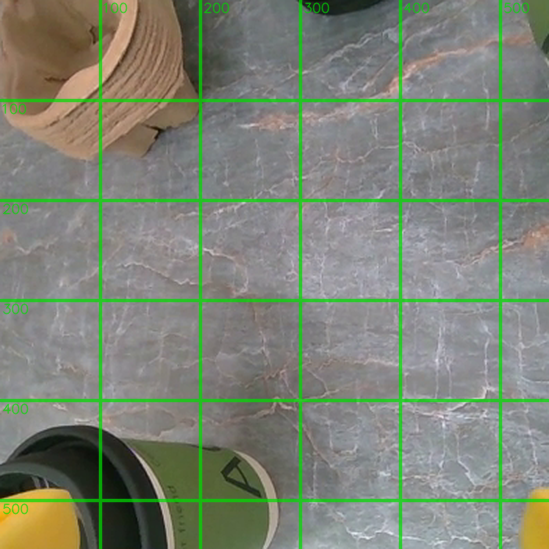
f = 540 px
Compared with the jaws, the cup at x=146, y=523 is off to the left.
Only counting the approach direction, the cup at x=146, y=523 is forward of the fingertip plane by 6 cm.
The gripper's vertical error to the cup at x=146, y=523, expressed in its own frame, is 7 cm down.
